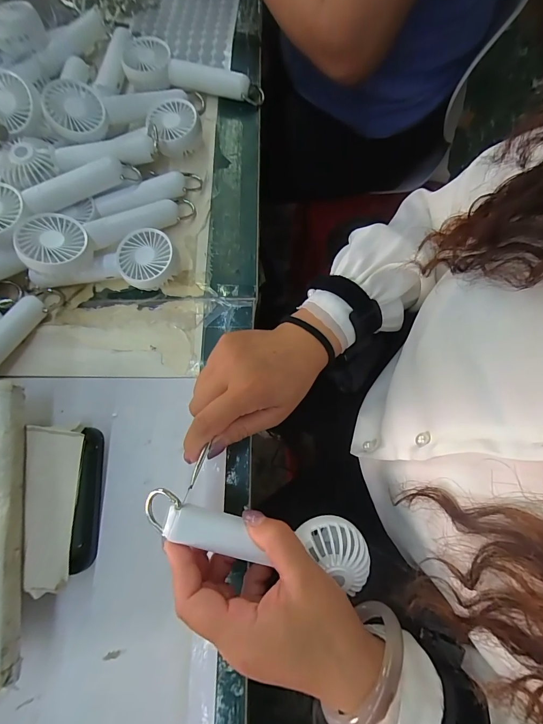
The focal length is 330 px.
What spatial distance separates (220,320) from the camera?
333mm

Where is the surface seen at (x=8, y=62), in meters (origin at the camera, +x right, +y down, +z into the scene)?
(-0.311, -0.354, 0.392)

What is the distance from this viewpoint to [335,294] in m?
0.30

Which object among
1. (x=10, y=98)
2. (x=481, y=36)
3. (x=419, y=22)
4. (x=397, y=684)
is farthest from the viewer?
(x=481, y=36)

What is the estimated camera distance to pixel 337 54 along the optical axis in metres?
0.36

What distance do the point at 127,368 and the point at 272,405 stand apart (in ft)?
0.52

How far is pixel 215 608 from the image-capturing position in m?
0.20

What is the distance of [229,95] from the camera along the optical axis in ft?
1.28

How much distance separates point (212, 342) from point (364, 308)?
0.483 ft

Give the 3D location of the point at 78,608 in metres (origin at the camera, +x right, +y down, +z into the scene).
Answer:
(-0.158, 0.201, 0.277)

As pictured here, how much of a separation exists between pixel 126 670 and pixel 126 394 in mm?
220

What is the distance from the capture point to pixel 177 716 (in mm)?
259

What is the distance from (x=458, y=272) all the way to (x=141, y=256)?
0.27m

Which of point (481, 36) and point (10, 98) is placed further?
point (481, 36)

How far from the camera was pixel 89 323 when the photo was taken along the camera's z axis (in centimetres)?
33.4

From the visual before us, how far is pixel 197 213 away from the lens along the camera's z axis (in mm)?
361

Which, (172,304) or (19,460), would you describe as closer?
(19,460)

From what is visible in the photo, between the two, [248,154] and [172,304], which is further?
[248,154]

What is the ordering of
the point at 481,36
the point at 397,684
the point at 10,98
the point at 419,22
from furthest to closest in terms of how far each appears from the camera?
the point at 481,36 → the point at 419,22 → the point at 10,98 → the point at 397,684

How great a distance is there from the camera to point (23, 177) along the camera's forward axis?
0.32 m

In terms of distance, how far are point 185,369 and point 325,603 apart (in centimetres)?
21.7

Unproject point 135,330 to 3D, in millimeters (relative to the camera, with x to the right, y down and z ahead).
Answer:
(-135, -31, 331)

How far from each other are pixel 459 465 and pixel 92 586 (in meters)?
0.30
